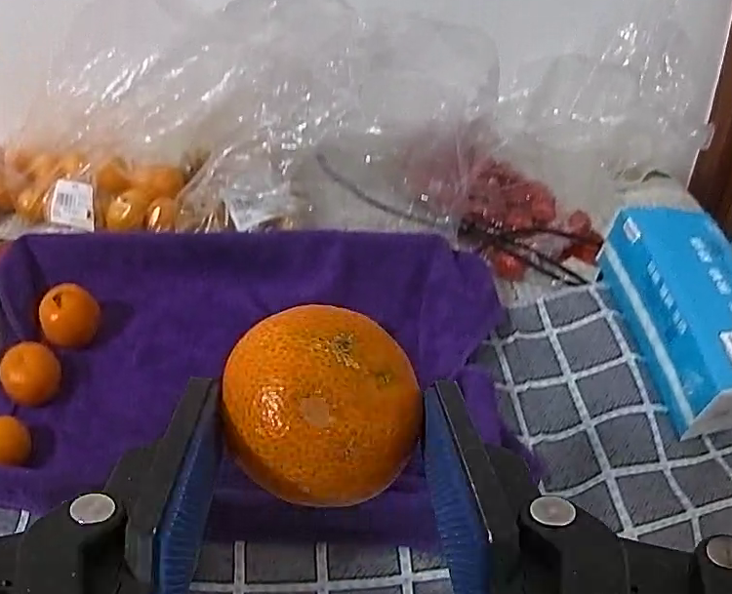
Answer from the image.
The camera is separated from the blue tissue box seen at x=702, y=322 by 12.6 inches.
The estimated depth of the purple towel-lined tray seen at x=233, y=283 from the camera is 16.5 inches.
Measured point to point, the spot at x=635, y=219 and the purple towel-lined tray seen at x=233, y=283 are 11.2 inches apart.
